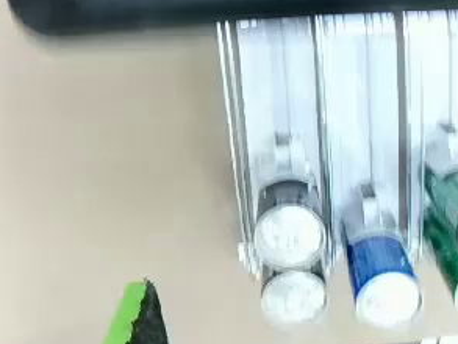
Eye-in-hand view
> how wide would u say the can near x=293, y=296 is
Around 50 millimetres.
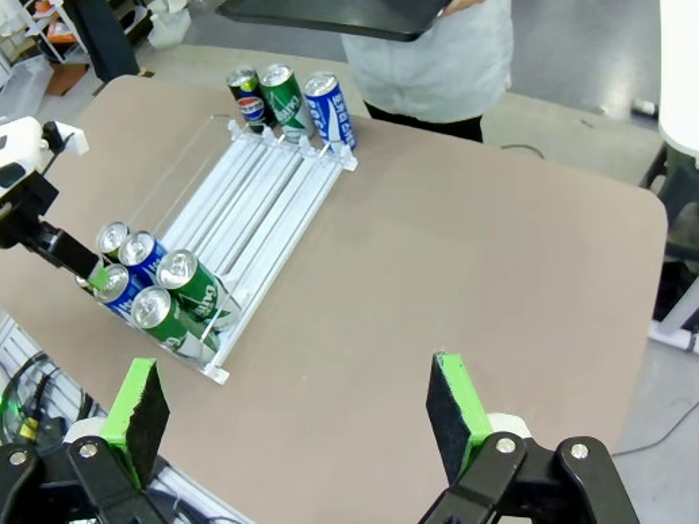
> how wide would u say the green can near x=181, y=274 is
Around 50 millimetres.
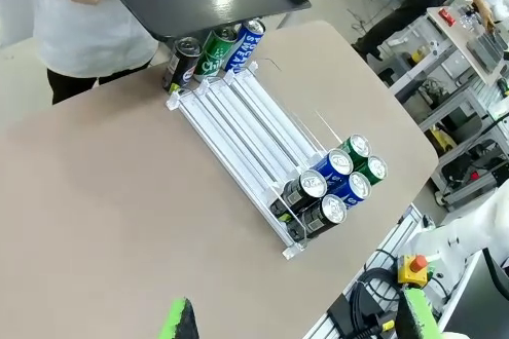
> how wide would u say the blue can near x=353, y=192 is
Around 59 millimetres.
